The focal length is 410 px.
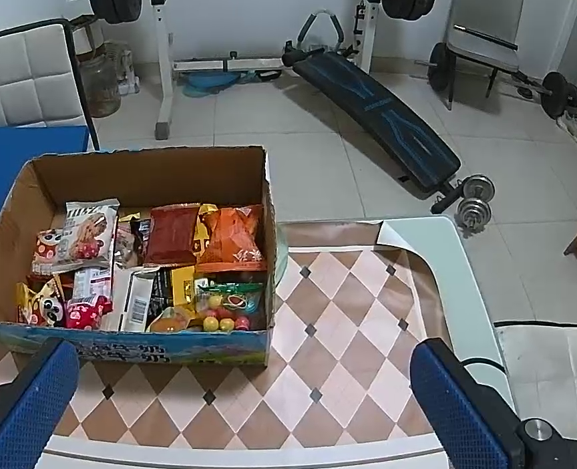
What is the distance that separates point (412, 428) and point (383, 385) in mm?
67

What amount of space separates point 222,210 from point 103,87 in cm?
185.3

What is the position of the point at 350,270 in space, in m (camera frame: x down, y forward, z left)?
(0.050, 0.570, -0.087)

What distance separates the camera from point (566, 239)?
5.325 feet

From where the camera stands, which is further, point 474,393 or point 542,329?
point 542,329

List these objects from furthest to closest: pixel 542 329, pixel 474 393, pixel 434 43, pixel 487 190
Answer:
pixel 434 43 > pixel 487 190 > pixel 542 329 > pixel 474 393

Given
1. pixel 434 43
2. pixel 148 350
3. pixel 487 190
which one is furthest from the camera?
pixel 434 43

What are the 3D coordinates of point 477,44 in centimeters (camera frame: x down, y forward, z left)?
(-98.6, 185.4, -102.9)

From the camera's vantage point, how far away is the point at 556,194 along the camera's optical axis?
5.951 feet

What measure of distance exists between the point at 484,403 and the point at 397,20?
8.071ft

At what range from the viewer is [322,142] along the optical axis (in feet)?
6.193

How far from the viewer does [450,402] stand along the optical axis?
0.095 metres

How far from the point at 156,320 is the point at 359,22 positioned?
1.892m

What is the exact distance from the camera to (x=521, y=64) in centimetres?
229.4

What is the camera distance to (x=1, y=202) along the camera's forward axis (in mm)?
864

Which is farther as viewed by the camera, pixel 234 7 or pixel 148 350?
pixel 234 7

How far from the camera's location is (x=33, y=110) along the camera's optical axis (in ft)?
3.300

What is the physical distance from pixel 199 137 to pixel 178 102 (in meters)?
0.368

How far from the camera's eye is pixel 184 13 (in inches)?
74.36

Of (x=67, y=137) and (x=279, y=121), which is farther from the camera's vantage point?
(x=279, y=121)

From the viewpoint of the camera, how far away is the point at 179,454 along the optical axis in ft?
1.312

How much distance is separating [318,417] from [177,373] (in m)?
0.174

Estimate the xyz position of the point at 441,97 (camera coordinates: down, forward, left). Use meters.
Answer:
(-0.798, 2.230, -0.918)
